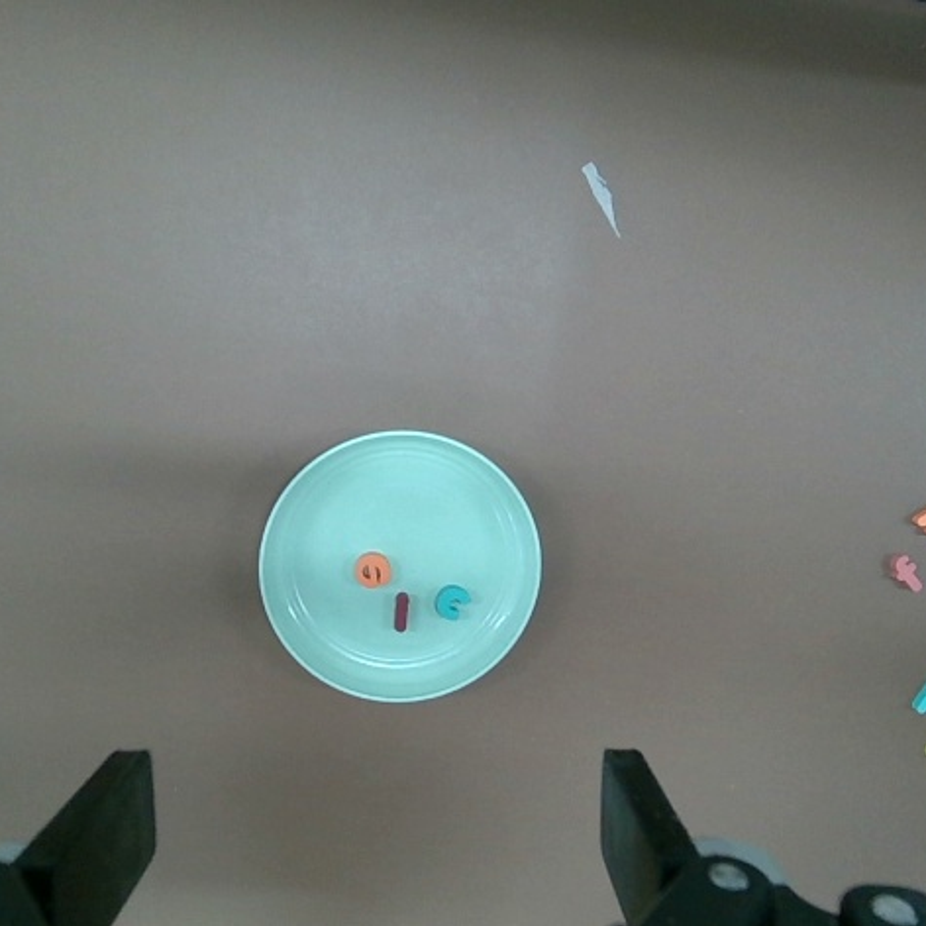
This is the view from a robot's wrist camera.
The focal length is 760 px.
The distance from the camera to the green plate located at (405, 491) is 54.6 cm.
